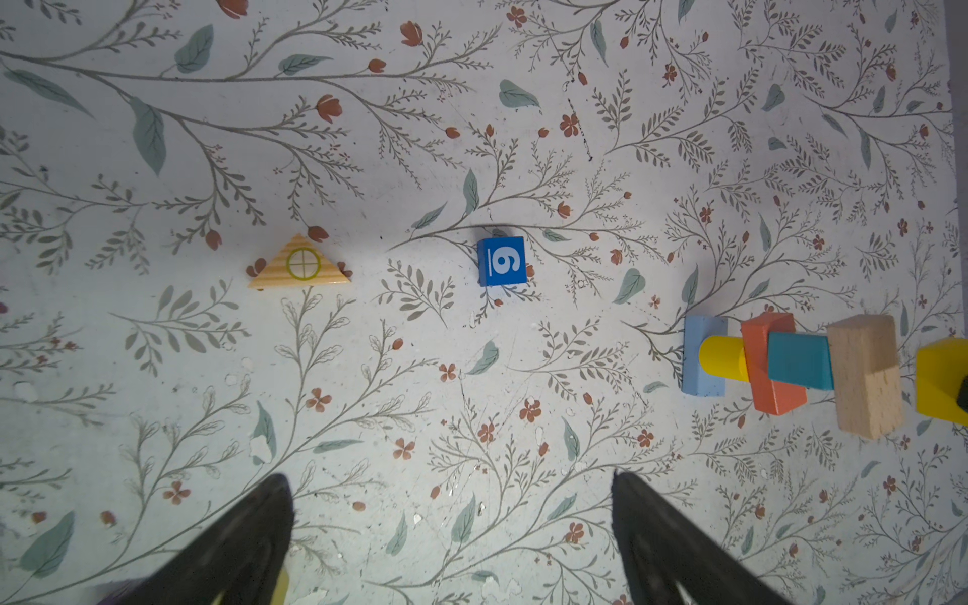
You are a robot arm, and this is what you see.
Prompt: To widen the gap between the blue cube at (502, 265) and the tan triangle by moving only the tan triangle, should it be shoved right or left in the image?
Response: left

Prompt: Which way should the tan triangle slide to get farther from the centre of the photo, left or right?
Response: left

